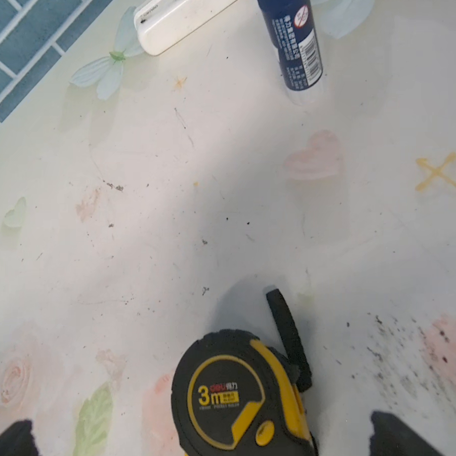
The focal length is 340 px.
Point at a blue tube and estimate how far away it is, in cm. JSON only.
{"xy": [285, 11], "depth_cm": 18.1}
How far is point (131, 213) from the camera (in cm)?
28.1
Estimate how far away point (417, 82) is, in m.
0.207
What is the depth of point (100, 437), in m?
0.227
